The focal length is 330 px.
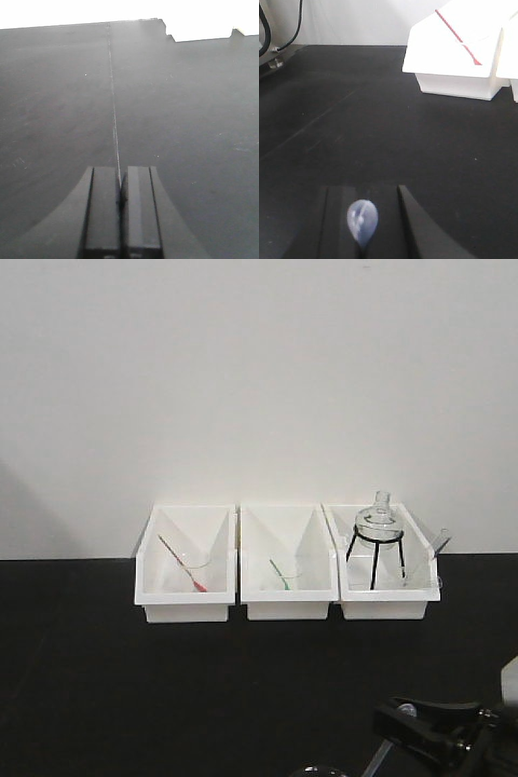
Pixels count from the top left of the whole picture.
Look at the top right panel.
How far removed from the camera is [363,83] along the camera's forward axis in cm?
74.1

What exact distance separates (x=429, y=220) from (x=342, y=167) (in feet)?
1.309

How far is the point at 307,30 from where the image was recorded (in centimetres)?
105.4

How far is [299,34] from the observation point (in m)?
1.085

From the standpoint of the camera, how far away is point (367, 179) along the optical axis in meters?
0.446

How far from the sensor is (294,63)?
1.016m

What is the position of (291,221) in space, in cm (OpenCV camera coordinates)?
(-12.1, 11.5, 41.0)

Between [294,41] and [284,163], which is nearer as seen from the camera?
[284,163]

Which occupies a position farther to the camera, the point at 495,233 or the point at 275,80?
the point at 275,80

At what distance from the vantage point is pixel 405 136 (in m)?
0.515

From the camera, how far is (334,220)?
0.302ft

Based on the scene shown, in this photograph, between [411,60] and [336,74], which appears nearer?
[411,60]

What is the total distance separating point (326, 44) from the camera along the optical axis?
3.392 ft

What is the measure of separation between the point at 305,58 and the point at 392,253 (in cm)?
101.8

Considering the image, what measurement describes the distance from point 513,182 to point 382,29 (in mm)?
595

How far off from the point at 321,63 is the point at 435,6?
0.370 meters

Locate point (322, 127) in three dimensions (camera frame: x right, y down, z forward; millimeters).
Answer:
(-121, -3, 605)
